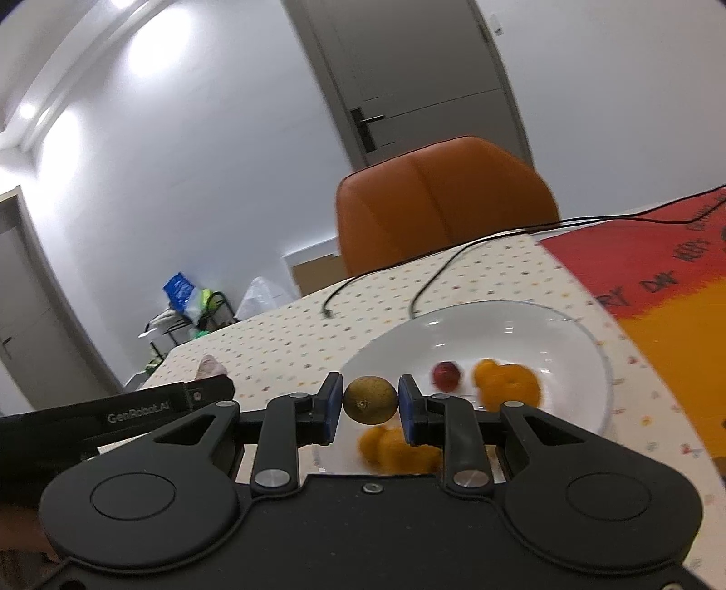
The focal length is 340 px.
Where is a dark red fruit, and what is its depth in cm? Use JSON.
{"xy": [444, 376], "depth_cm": 24.7}
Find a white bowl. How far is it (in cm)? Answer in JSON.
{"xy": [535, 336], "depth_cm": 24.3}
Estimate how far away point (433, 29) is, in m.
1.207
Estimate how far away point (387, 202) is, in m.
0.625
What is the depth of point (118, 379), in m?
2.146
